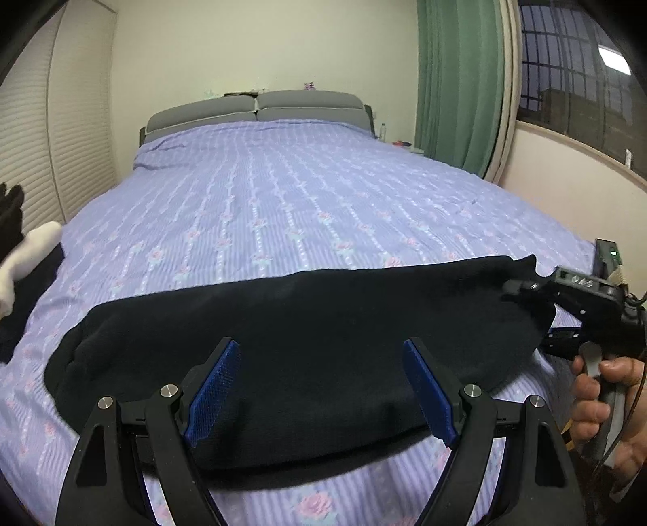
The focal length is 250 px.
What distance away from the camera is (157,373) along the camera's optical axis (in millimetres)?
142

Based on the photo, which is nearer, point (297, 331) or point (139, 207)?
point (297, 331)

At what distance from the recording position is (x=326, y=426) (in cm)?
13.2

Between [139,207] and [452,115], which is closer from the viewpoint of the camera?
[139,207]

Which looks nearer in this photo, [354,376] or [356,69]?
[354,376]

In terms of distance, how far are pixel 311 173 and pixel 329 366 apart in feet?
1.688

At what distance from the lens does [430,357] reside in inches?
3.50

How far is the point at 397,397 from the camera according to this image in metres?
0.147

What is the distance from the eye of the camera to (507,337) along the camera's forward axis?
177 mm

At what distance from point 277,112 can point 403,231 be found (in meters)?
1.672

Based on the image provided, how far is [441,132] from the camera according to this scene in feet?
5.503

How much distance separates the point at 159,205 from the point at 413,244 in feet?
1.681

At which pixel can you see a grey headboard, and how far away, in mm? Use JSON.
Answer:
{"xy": [263, 111], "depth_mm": 1506}

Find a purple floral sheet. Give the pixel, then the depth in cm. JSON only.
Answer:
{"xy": [283, 202], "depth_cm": 41.8}

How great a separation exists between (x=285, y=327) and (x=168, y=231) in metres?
0.293

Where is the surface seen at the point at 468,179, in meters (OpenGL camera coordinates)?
(0.531, 0.343, -0.731)

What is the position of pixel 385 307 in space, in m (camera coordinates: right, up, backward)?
(0.055, -0.028, -0.206)

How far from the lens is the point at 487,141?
4.117 ft

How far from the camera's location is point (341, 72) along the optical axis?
5.362ft
